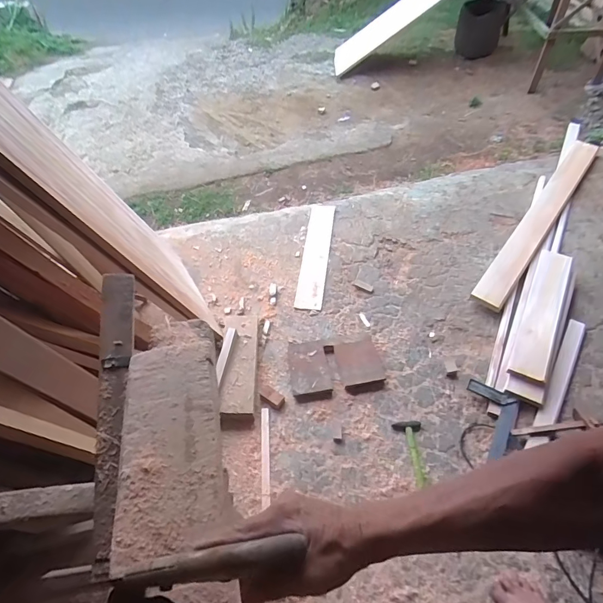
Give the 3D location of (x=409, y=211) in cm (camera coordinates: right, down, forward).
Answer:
(50.3, -42.0, 187.4)

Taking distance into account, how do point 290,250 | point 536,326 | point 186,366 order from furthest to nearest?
point 290,250, point 536,326, point 186,366

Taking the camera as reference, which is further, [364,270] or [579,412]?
[364,270]

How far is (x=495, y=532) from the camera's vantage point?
1.135 feet

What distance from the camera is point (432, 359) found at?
1.437m

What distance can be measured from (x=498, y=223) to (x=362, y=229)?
2.021ft

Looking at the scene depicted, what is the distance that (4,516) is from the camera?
631mm

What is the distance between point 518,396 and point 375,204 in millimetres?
1065

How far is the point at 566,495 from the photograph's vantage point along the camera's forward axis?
0.335 meters

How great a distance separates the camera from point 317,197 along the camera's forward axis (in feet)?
7.174

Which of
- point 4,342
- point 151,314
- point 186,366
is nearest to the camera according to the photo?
point 186,366

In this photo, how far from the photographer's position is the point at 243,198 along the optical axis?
7.121ft

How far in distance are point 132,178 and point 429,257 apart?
1.754 metres

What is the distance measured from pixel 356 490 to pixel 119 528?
0.814 m

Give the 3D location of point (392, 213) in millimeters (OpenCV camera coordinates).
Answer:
(427, -414, 1894)

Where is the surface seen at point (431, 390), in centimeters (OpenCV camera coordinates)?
(44.0, 30.0, 136.4)

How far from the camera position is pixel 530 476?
13.55 inches

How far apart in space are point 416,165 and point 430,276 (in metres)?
0.920

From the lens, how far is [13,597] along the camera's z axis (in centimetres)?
90.8

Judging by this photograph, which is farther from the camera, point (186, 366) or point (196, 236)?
point (196, 236)

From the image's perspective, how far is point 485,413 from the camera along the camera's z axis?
1.286 meters

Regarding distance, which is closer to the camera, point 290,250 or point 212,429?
point 212,429

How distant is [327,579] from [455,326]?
51.62 inches
